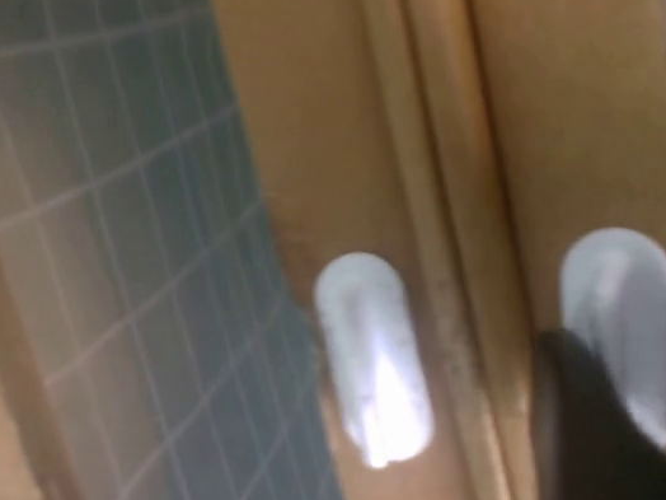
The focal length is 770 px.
<question>I want to know how far pixel column 502, row 110 is from pixel column 530, row 238. (in cm) Round it. Just the number.</question>
<answer>2</answer>
<question>I want to know how far pixel column 651, row 476 is from pixel column 633, row 290. (in cm) Round it. Just the number.</question>
<answer>4</answer>
<question>I want to know how far pixel column 384, row 443 is from pixel column 618, row 370. (in cm) Round it. Just the number.</question>
<answer>4</answer>
<question>How far from the camera would you say pixel column 502, row 110 is? (in cm) Round it. Just the number.</question>
<answer>11</answer>
